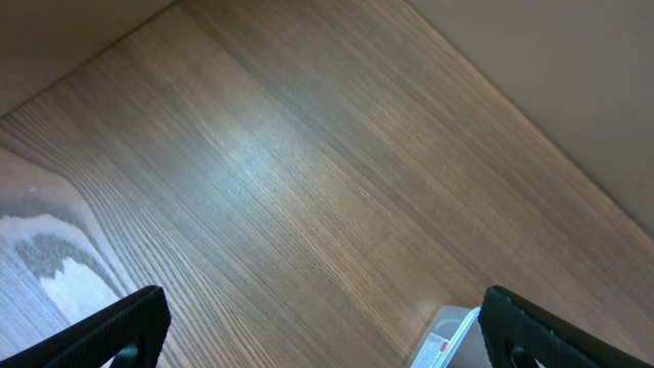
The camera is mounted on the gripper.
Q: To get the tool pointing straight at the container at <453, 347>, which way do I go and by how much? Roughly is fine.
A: Jog 130 mm right and 227 mm down.
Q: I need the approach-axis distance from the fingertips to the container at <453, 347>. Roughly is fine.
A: About 161 mm along the axis.
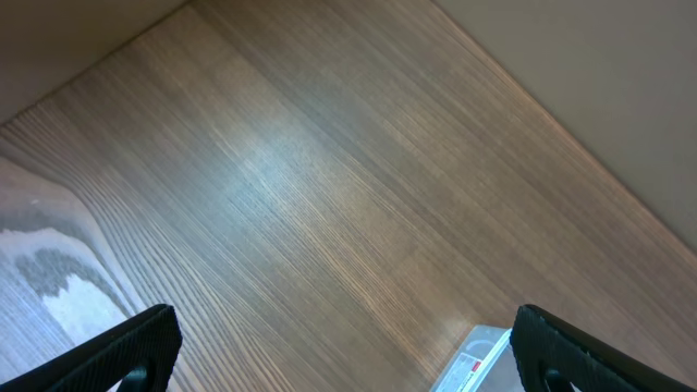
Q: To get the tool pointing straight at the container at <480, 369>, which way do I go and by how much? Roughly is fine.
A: Jog 129 mm right and 230 mm down.
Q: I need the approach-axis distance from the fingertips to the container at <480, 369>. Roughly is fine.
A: About 163 mm along the axis.
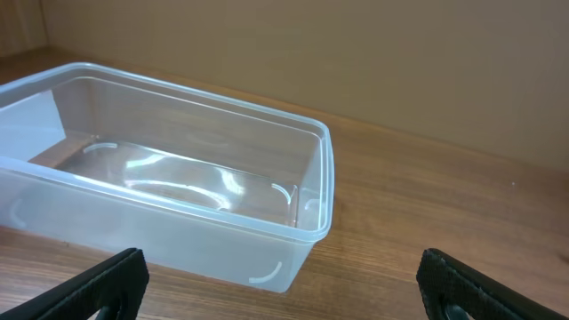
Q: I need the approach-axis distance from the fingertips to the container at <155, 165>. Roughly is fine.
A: About 261 mm along the axis.
